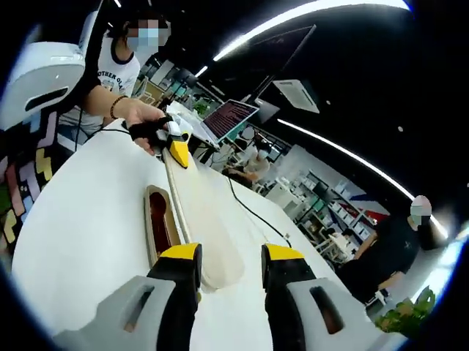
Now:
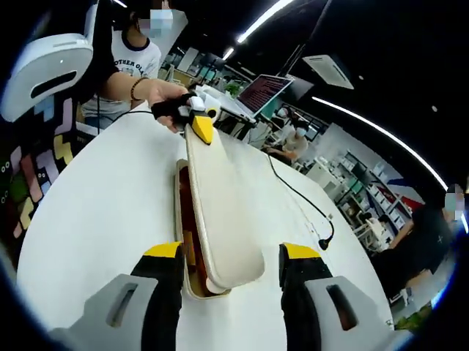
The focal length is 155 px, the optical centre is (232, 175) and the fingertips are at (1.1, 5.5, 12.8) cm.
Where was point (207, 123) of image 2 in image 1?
[184, 148]
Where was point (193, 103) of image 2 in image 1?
[170, 128]
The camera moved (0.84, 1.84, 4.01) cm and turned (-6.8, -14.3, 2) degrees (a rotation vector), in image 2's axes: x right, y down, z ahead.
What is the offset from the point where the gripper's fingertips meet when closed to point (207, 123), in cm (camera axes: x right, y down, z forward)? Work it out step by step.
Match in image 1: (184, 148)
Lens distortion: too large to triangulate
Depth by eye ≈ 22.5 cm
Right of the camera ≈ -3.8 cm
Down from the camera ≈ -8.0 cm
From the fingertips = (right, down, depth) − fingertips = (-3.8, -8.0, 22.5) − (1.1, 5.5, 12.8) = (-4.9, -13.5, 9.7) cm
Is that point where the fingertips would close? no
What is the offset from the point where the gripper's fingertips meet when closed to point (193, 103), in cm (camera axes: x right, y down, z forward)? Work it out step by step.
Match in image 1: (170, 128)
Lens distortion: too large to triangulate
Depth by eye ≈ 23.2 cm
Right of the camera ≈ -6.5 cm
Down from the camera ≈ -12.0 cm
From the fingertips = (right, down, depth) − fingertips = (-6.5, -12.0, 23.2) − (1.1, 5.5, 12.8) = (-7.6, -17.5, 10.4) cm
Is that point where the fingertips would close? no
